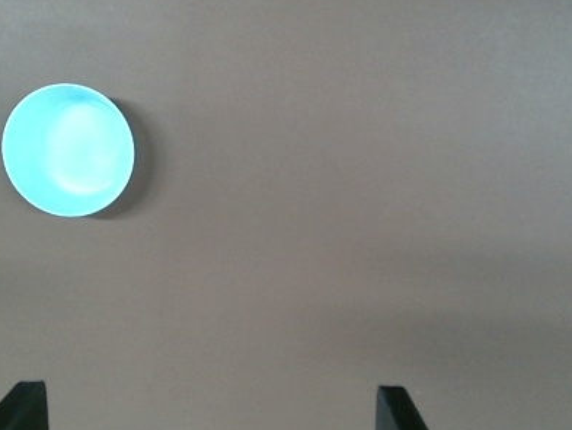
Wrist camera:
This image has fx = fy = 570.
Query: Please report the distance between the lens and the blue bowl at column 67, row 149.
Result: Approximately 53.0cm.
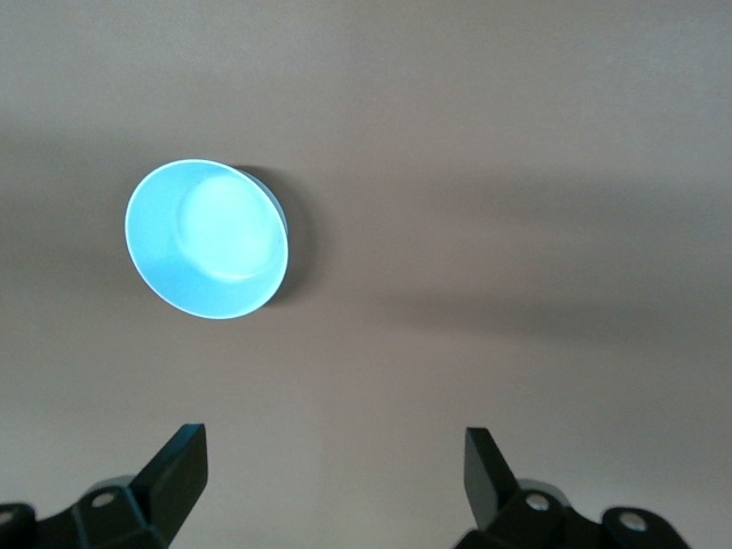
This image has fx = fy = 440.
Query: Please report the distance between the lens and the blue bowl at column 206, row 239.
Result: Approximately 35.9cm.
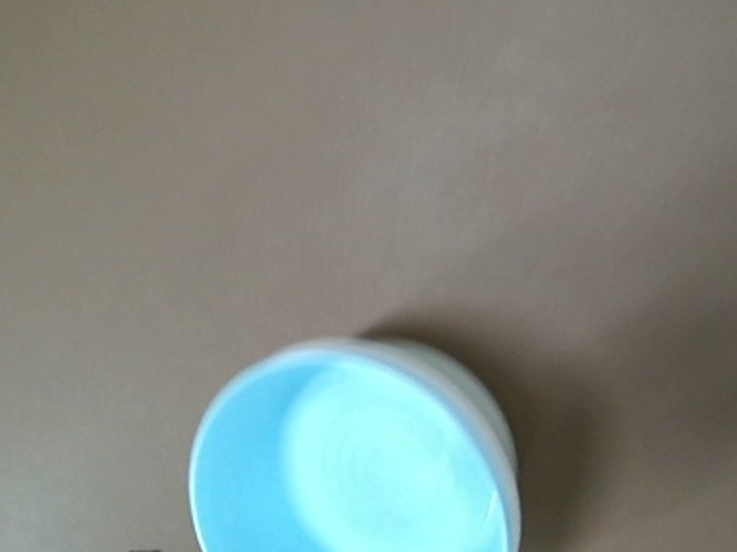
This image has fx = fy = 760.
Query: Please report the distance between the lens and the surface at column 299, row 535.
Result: Approximately 30.6cm.
